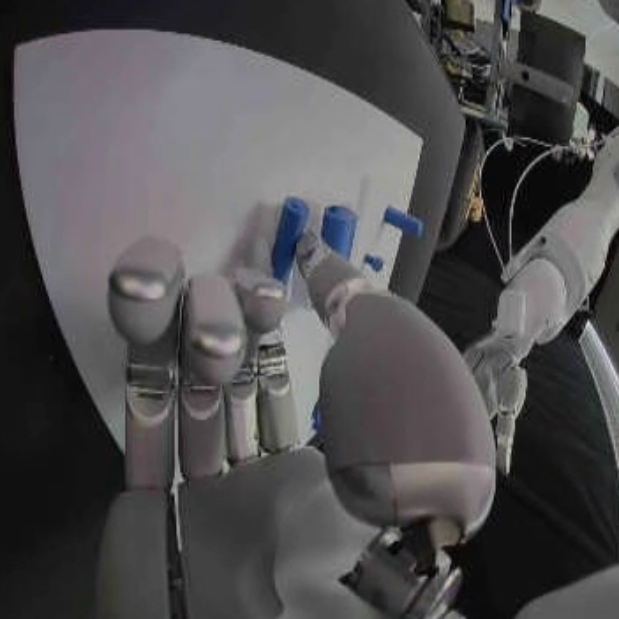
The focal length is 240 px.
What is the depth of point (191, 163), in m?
0.091
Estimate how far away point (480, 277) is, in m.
1.977
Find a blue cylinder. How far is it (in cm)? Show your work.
Location: (339, 224)
Endpoints: (322, 228), (353, 234)
Size in the image = sqrt((353 - 322)^2 + (234 - 228)^2) = 32 px
Physical size ≈ 2.0 cm
Depth = focal length * physical size / size in the image = 240 * 2.0 / 32 = 15.0 cm
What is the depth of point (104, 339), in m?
0.090
